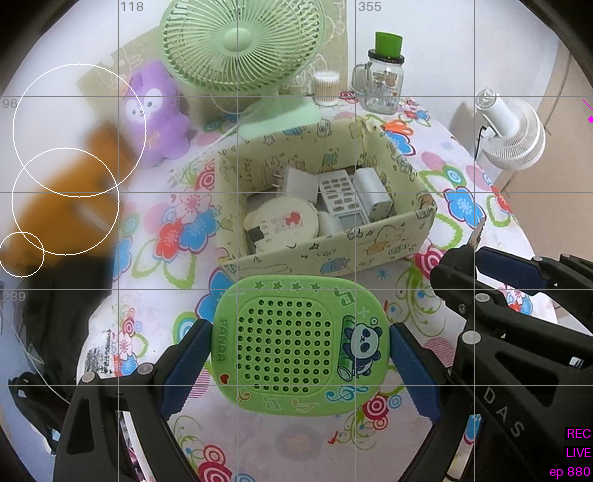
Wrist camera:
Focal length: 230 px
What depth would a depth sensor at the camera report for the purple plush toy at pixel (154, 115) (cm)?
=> 30.1 centimeters
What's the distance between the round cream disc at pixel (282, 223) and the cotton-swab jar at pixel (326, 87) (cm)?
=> 35.5 centimeters
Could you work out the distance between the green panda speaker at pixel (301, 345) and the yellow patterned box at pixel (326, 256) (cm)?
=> 9.7 centimeters
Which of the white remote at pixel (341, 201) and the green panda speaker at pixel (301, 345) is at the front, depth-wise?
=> the green panda speaker
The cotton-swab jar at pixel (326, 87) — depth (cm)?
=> 37.5 centimeters
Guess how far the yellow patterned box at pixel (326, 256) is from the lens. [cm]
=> 18.9 centimeters
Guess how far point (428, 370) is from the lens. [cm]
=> 6.8 centimeters
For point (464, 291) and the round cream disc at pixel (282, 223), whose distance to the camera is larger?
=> the round cream disc at pixel (282, 223)
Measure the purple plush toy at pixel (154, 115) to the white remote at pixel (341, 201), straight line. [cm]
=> 38.2 centimeters
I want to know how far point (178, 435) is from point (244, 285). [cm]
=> 25.6 centimeters
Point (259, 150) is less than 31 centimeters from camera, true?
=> yes
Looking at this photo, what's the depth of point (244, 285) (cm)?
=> 11.5 centimeters
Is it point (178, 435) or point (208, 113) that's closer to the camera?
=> point (178, 435)
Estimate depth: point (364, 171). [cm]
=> 25.5 centimeters
